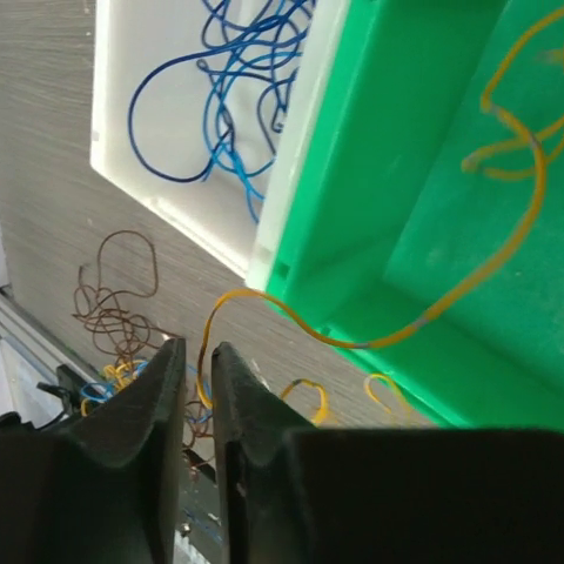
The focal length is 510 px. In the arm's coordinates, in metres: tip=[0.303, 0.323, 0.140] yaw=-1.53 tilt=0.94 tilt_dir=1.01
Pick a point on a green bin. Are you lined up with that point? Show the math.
Green bin: pixel (373, 175)
Where the gripper would land if it went straight down: (404, 258)
Gap right in the image ≈ 0.008 m, after correcting for the viewing angle (in raw pixels, the point is left of the landing spot)
Gap up in the image ≈ 0.043 m
Image right, in the arm's axes = (cos(yaw), sin(yaw)) = (cos(-1.53), sin(-1.53)) = (0.041, -0.999)
Image up, in the arm's axes = (-sin(yaw), cos(yaw)) = (0.999, 0.041)
Move = gap right × image right + gap up × image up = 0.008 × (0.041, -0.999) + 0.043 × (0.999, 0.041) = (0.043, -0.006) m
Target = tip + move = (0.303, 0.323) + (0.043, -0.006) = (0.346, 0.317) m
Distance to move = √(0.043² + (-0.006)²) = 0.043 m
Lined up (within 0.02 m)? 0.043 ≥ 0.02, so no
